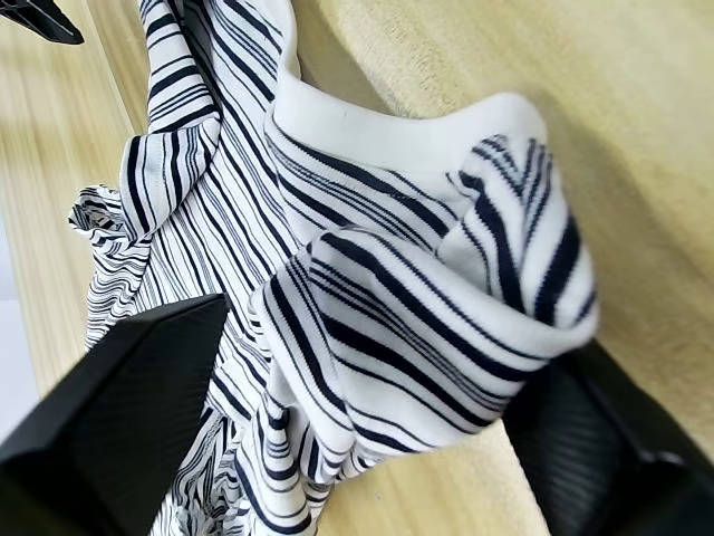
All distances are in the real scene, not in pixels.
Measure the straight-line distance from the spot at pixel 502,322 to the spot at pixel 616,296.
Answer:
28 mm.
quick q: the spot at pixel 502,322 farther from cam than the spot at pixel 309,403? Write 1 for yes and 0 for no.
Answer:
0
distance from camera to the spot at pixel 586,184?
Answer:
74 mm.
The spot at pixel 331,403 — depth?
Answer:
87 mm.
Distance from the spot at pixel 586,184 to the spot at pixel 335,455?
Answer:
107 mm.
